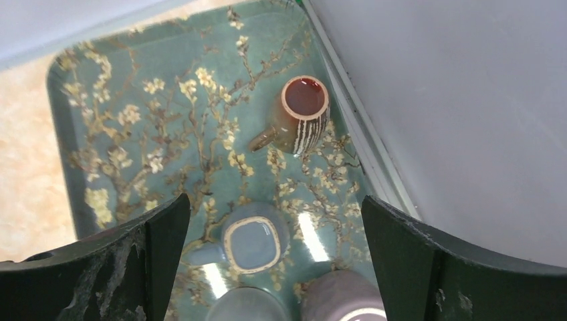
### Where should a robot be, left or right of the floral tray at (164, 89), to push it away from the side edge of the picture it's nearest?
left

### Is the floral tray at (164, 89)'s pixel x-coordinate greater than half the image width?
no

